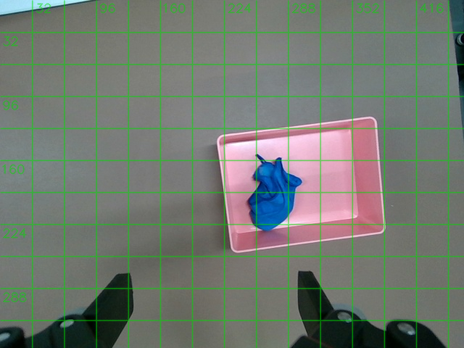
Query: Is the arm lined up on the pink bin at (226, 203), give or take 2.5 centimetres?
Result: no
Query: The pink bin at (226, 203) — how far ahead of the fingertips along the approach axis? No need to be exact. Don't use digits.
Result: forty-one centimetres
